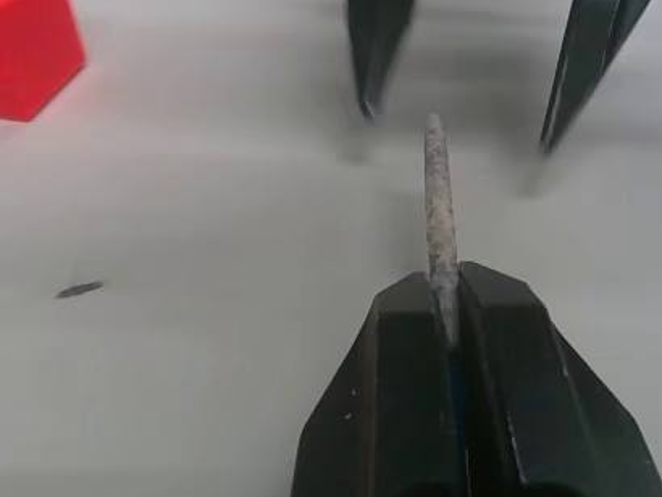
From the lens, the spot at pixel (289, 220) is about thirteen centimetres away.
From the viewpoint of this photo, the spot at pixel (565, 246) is twelve centimetres away.
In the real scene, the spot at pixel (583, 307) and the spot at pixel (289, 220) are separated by six centimetres, point to point.
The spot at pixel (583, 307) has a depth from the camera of eleven centimetres.
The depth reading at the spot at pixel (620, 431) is six centimetres.
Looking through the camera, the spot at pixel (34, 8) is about fifteen centimetres away.
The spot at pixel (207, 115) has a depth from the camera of sixteen centimetres.
